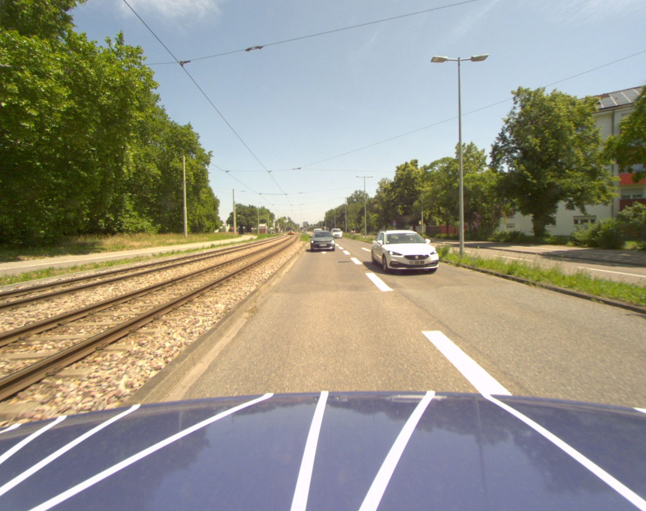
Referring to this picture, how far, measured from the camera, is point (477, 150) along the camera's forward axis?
123 feet

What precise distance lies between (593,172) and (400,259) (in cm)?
2300

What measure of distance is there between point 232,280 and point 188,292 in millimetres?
1558

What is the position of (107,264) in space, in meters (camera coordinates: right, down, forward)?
(-9.03, 0.34, 13.28)

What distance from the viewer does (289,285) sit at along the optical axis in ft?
31.8

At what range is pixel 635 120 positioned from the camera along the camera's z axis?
49.9ft

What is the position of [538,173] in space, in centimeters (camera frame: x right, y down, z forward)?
(1664, -636, 2377)

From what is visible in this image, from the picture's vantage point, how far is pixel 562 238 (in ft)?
81.9

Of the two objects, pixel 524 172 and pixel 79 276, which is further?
pixel 524 172

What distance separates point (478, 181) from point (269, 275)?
3225 cm

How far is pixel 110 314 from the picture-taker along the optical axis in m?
6.31

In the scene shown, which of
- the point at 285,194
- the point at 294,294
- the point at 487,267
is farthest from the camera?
the point at 285,194

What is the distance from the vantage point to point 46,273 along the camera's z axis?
10.4 metres

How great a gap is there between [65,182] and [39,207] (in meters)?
4.97

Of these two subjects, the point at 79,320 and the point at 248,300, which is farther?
the point at 248,300

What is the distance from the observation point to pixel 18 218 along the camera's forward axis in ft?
54.4

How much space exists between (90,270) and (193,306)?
789cm

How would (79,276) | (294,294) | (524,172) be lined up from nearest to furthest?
1. (294,294)
2. (79,276)
3. (524,172)

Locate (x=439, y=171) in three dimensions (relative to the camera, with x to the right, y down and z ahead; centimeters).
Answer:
(1604, -1163, 4231)

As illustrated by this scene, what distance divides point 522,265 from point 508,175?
21.6m

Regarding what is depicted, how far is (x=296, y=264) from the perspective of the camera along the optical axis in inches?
611

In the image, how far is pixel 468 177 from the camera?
3551cm

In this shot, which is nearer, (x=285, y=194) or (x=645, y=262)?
(x=645, y=262)
